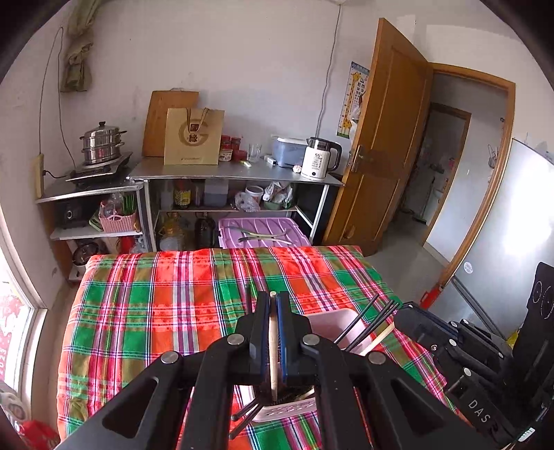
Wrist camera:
What's the depth of point (438, 220) in this frame (centimeters)?
Answer: 222cm
What's the depth of point (329, 122) in this frame (centimeters)?
Answer: 144cm
What's the depth of point (128, 125) in this frame (centimeters)?
Answer: 97cm
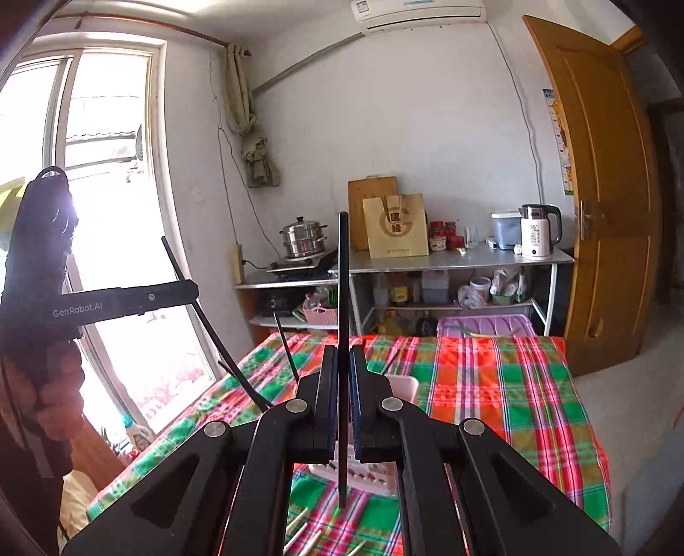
What's the depth of point (542, 317) in this frame (centimeters)?
Answer: 105cm
What's the depth of point (549, 409) in this frame (centimeters)?
Answer: 30cm
What's the depth of point (209, 318) in this frame (centimeters)?
Answer: 138cm
